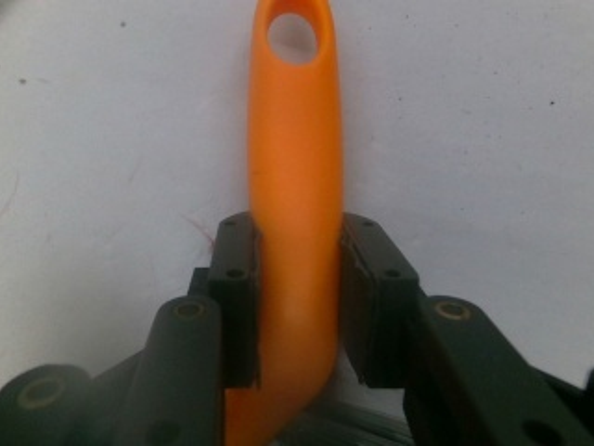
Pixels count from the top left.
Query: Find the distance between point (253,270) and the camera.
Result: From where the picture was taken, point (253,270) is about 7 centimeters away.
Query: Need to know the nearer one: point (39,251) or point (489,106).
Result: In the comparison between point (39,251) and point (489,106), the closer to the camera is point (39,251).
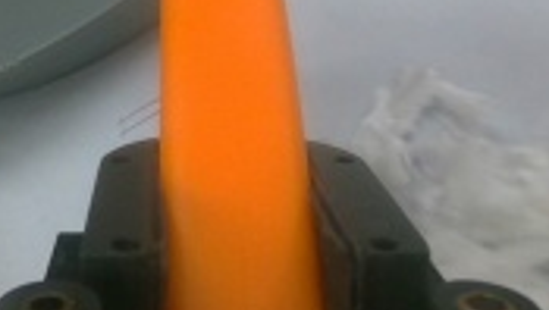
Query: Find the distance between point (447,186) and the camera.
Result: From where the picture was taken, point (447,186) is about 18 centimeters away.
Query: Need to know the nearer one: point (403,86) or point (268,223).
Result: In the comparison between point (403,86) and point (268,223), the closer to the camera is point (268,223).
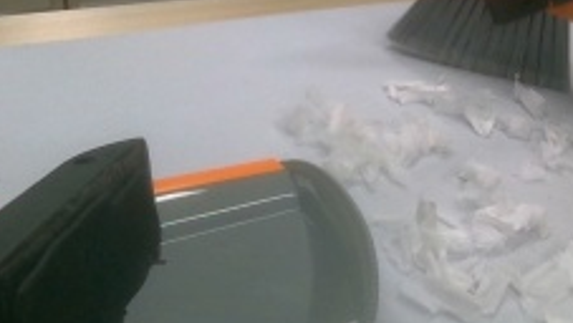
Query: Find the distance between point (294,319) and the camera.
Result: From where the picture was taken, point (294,319) is about 21 centimeters away.
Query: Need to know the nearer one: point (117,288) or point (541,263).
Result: In the comparison between point (117,288) and point (541,263), the closer to the camera is point (117,288).
